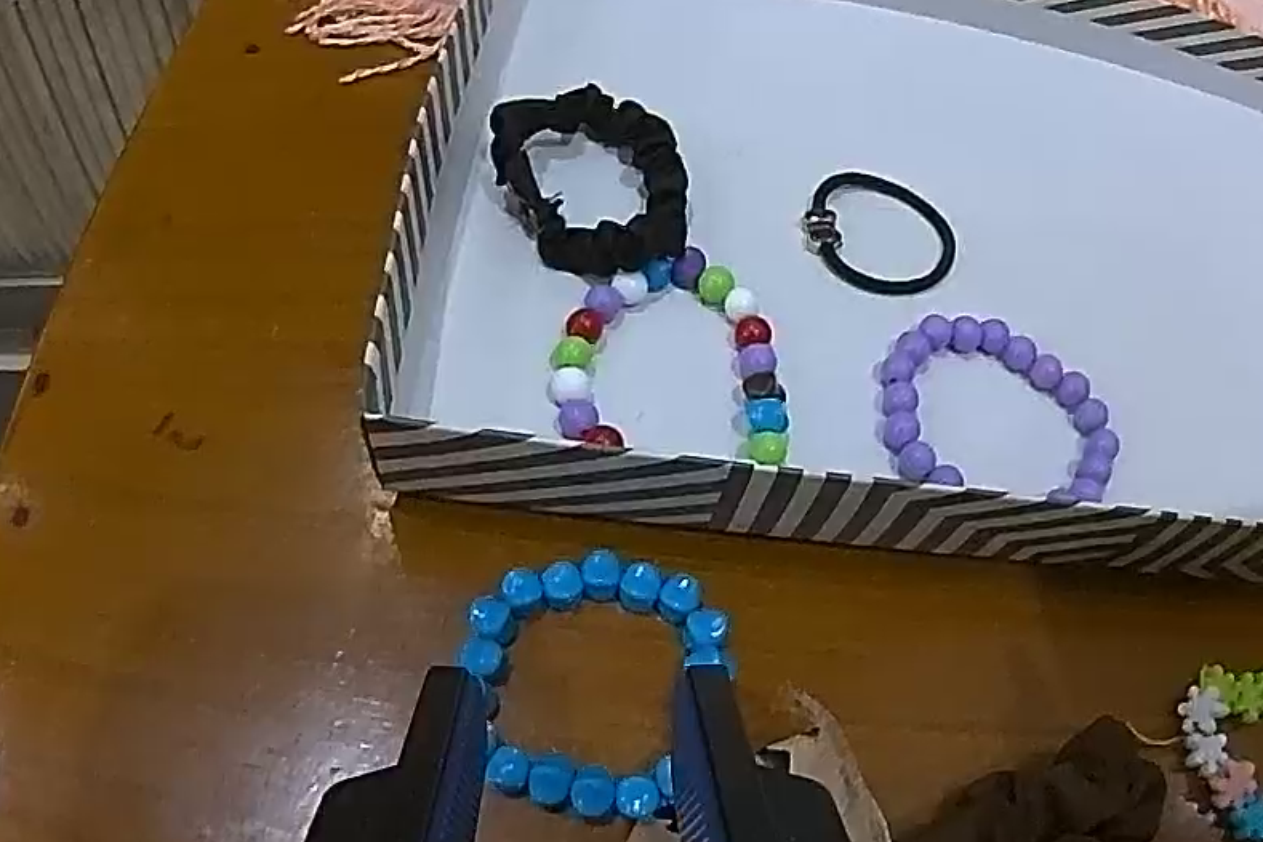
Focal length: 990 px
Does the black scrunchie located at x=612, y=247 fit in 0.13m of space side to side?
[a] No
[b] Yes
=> [b] Yes
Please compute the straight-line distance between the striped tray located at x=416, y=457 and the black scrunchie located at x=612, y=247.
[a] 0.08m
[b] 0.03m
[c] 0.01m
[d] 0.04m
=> [a] 0.08m
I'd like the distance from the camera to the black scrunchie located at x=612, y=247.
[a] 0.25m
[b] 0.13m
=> [a] 0.25m
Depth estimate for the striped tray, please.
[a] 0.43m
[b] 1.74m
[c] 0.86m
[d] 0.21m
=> [d] 0.21m
